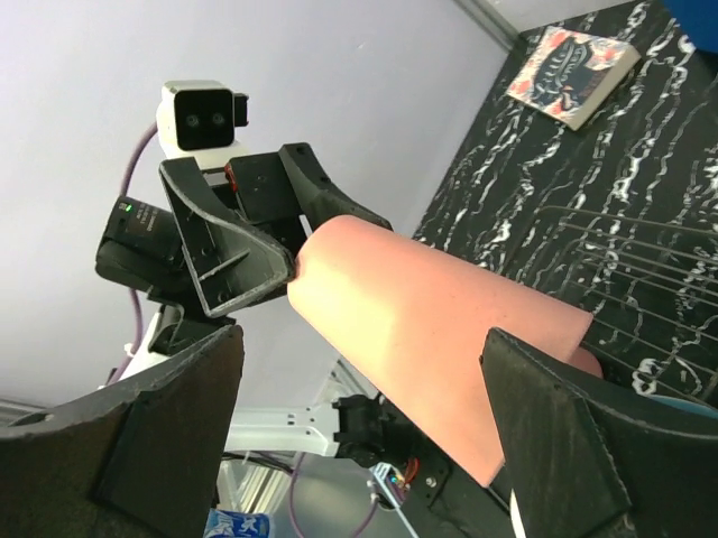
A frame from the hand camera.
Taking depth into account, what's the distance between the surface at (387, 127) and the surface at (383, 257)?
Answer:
around 72.2 cm
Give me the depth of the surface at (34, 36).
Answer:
around 61.6 cm
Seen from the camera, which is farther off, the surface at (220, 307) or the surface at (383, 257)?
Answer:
the surface at (220, 307)
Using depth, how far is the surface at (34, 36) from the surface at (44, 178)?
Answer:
around 19.8 cm
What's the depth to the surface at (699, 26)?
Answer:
around 51.4 cm
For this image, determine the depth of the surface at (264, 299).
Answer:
around 27.7 cm
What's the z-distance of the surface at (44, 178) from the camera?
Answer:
around 66.5 cm
